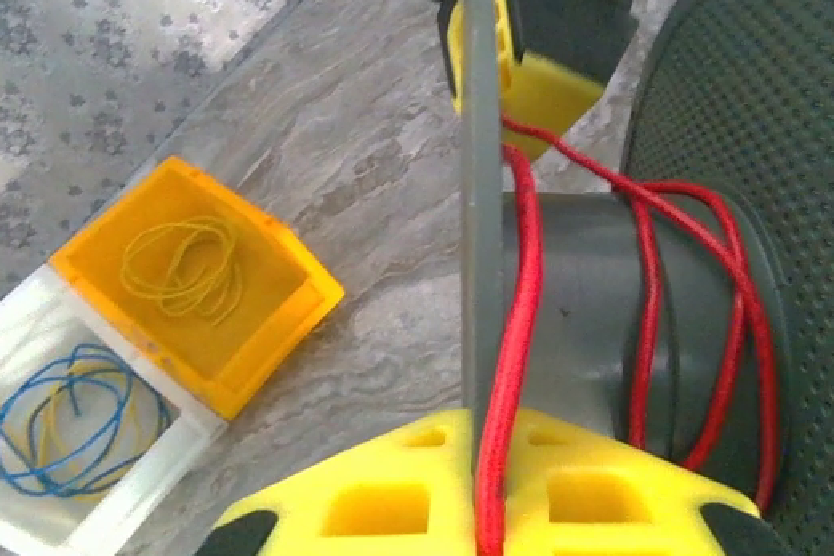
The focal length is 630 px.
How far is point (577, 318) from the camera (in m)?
0.13
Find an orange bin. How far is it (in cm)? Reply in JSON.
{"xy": [172, 193], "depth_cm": 50.8}
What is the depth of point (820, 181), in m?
0.12
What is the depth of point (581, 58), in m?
0.21
